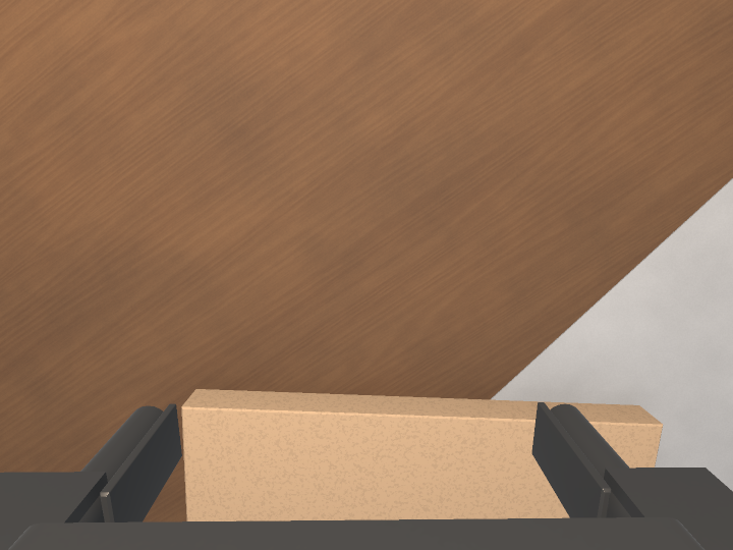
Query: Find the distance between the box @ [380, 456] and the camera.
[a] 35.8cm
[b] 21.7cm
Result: b
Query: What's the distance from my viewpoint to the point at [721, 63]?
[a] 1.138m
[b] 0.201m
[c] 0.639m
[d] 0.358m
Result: b
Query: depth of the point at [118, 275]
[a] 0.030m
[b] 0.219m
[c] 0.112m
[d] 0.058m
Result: b
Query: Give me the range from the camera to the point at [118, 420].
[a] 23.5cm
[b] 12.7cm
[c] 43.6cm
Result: a
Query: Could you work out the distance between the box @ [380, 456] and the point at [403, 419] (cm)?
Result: 2.3cm
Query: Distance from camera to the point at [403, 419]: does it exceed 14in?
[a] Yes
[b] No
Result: b
